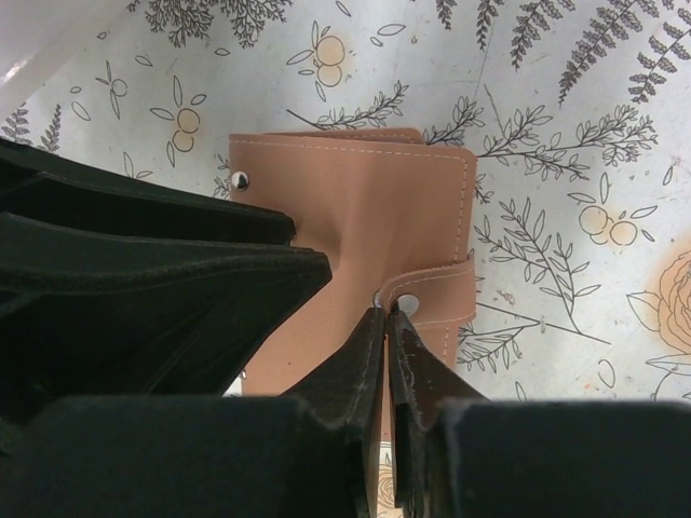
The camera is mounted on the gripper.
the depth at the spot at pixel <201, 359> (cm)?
About 13 cm.
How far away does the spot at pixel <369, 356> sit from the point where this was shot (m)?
About 0.10 m from the camera.
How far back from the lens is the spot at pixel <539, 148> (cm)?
About 15 cm from the camera.
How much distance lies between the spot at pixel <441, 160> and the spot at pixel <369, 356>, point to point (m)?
0.07 m or so.
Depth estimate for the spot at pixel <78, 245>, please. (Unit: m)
It's 0.09 m away.
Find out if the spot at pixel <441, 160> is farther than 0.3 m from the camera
No.
